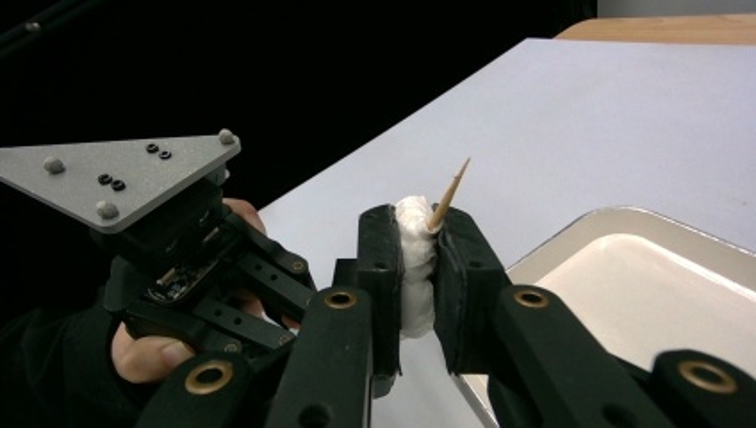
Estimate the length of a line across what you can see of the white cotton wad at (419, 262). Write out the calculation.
Physical span ~ 3.9 cm
Endpoints: (416, 196), (424, 335)
Span in pixels = sqrt((424 - 416)**2 + (335 - 196)**2) = 139 px
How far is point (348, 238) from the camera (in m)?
0.39
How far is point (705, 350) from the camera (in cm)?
18.1
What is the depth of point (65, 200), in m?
0.14
